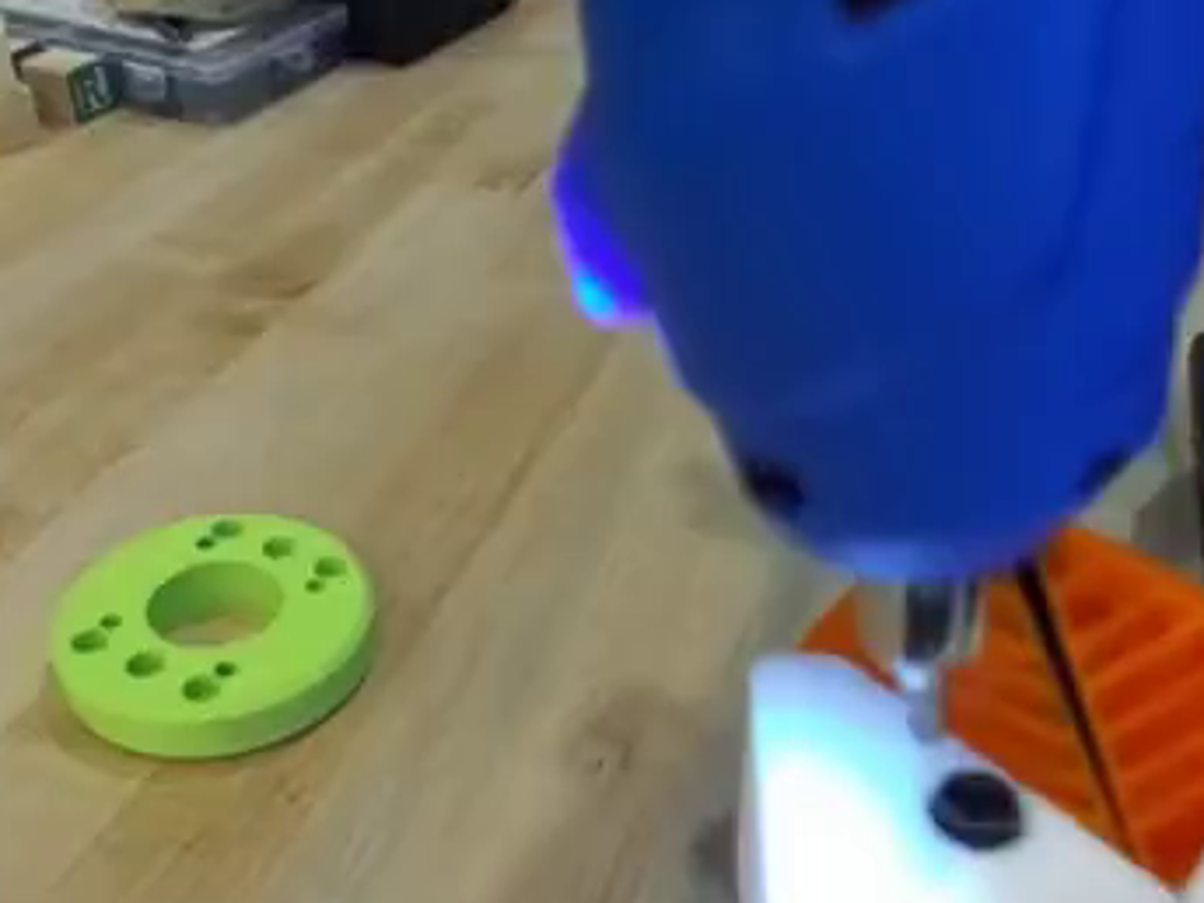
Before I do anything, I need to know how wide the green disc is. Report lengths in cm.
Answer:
approx. 8.7 cm
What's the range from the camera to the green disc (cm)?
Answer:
approx. 38.6 cm
